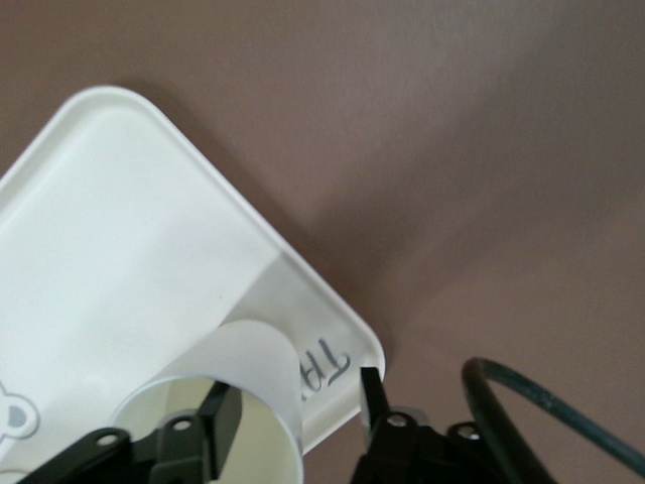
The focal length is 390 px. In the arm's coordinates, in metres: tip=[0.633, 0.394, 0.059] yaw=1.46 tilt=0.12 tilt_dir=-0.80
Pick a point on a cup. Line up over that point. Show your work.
Cup: pixel (251, 367)
Going straight down, the gripper lands at: (299, 385)
Gap right in the picture ≈ -0.018 m
Gap up in the picture ≈ 0.014 m
Picture right, in the arm's axes = (cos(yaw), sin(yaw)) = (cos(1.46), sin(1.46)) = (0.111, 0.994)
Picture up, in the arm's axes = (-sin(yaw), cos(yaw)) = (-0.994, 0.111)
Move = gap right × picture right + gap up × picture up = -0.018 × (0.111, 0.994) + 0.014 × (-0.994, 0.111) = (-0.016, -0.016) m
Target = tip + move = (0.633, 0.394) + (-0.016, -0.016) = (0.617, 0.378) m
Distance to move = √((-0.016)² + (-0.016)²) = 0.023 m
Lined up before moving (within 0.02 m)? 0.023 ≥ 0.02, so no
